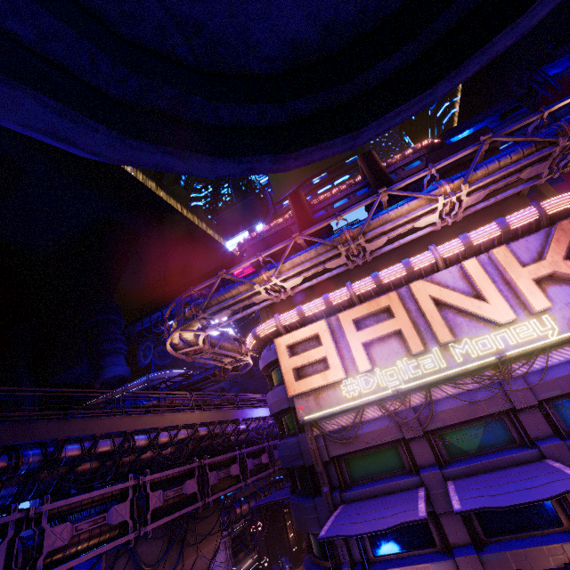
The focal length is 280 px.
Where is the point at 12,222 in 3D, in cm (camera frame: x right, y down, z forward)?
(-5528, -1272, 5772)

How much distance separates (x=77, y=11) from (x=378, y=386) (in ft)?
51.7

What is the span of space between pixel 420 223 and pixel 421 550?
50.0 ft

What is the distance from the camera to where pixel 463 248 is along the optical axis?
50.4ft

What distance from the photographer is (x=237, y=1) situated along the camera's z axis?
958mm

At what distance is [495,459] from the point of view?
12.5 metres

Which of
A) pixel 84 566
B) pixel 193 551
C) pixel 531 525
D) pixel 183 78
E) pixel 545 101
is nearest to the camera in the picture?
pixel 183 78

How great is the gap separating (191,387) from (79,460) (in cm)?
1954

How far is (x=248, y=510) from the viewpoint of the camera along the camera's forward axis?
2945cm

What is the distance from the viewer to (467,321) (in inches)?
542

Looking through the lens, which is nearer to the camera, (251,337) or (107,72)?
(107,72)

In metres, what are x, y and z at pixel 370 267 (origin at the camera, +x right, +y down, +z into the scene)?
(6.43, -1.30, 21.31)

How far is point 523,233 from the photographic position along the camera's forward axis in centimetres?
1510

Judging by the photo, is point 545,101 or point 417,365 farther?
point 545,101

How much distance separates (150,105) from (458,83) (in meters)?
1.29

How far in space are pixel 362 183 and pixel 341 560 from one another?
57.4m

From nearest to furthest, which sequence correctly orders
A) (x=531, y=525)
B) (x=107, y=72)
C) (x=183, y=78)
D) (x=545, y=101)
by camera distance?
(x=107, y=72)
(x=183, y=78)
(x=531, y=525)
(x=545, y=101)

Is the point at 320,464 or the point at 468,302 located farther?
the point at 320,464

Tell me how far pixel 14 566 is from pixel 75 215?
215 ft

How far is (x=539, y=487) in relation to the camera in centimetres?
916

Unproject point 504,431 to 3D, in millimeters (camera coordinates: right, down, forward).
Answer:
(10177, 6791, 13211)

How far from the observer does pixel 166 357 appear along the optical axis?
49750mm

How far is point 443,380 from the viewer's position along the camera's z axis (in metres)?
13.9
